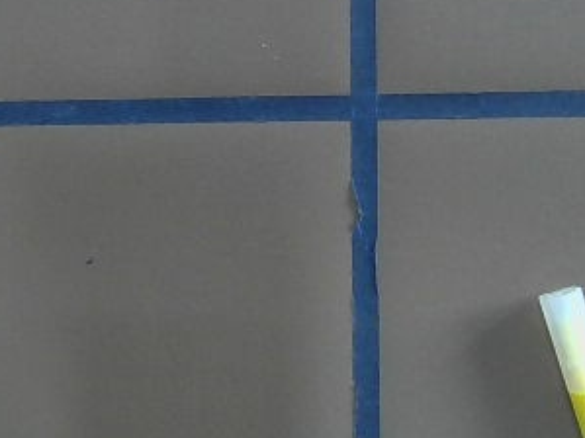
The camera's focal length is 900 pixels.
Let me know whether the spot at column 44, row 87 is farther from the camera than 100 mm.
Yes

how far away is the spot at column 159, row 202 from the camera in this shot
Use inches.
14.2 in

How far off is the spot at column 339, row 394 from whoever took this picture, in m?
0.358 m

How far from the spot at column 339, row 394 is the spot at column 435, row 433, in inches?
1.5 in

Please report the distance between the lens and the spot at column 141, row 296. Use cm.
36.3 cm

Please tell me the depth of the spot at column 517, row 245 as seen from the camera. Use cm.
34.9 cm

